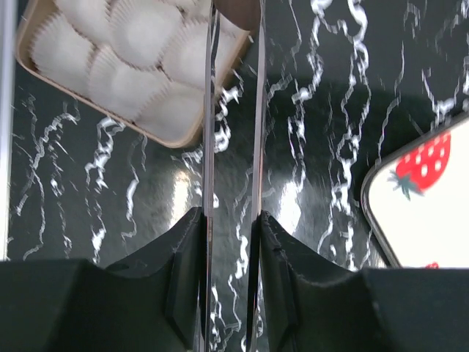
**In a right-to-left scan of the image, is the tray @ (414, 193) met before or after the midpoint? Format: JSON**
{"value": "before"}

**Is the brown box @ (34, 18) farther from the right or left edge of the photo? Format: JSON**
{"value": "right"}

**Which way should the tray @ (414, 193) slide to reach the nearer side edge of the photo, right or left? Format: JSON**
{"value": "right"}

